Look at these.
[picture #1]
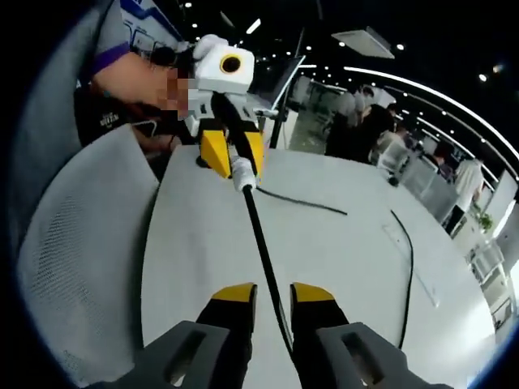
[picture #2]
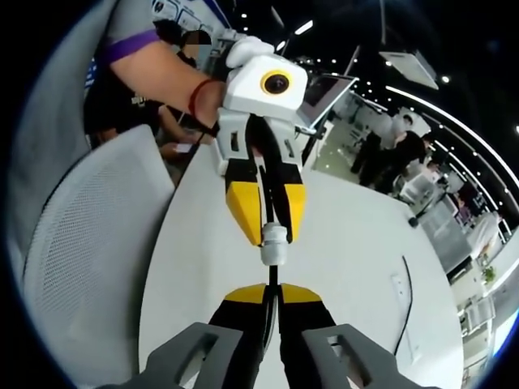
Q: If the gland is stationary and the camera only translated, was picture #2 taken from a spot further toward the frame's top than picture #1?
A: Yes
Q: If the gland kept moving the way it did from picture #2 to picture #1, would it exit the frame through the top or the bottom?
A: The top
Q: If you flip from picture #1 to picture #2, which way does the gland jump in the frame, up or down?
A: Down
